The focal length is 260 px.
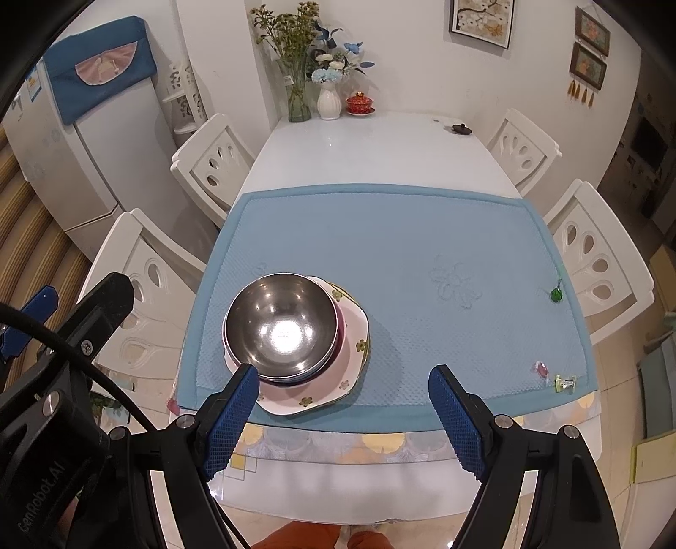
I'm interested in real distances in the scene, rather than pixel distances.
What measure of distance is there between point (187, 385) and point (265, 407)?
16.2 centimetres

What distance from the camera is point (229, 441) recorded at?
82mm

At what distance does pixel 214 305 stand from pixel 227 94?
79.7cm

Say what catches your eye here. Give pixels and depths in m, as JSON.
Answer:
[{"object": "flowered plate", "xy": [353, 338], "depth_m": 0.338}, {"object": "blue mat", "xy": [402, 237], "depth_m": 0.476}]

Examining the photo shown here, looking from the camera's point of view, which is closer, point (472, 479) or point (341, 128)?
point (472, 479)

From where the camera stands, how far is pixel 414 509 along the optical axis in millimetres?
253

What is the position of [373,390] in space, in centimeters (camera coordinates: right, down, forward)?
(4.5, 12.5, 33.9)

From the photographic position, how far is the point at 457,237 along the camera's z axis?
47.2 cm

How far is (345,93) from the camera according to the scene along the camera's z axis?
0.819 metres

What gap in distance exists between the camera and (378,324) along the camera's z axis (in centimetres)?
39.0

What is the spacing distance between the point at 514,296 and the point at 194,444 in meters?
0.497

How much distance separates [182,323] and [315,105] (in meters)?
0.916

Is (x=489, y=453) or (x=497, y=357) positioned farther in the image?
(x=497, y=357)

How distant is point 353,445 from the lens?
11.98 inches

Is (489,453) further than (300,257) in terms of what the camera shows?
No

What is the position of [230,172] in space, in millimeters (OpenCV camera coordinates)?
(-343, -397, 692)

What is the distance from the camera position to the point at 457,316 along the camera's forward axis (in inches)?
15.27

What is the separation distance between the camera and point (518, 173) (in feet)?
2.187
